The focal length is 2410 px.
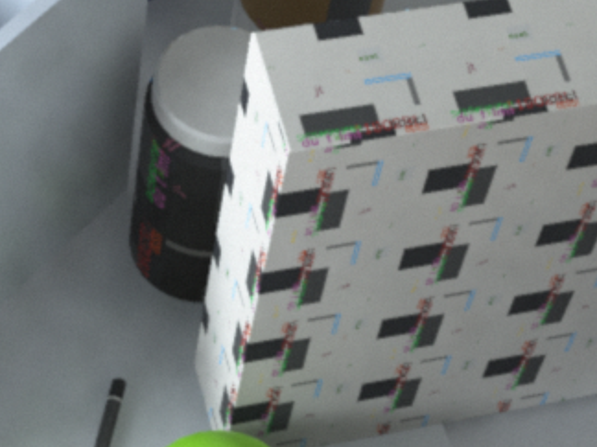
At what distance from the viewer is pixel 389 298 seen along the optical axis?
1037mm

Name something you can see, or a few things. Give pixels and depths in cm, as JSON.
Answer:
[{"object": "box", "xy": [472, 201], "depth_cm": 97.9}]

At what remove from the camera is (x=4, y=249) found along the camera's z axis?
113.2 centimetres

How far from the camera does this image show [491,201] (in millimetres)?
984

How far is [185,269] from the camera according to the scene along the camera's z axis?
45.51 inches
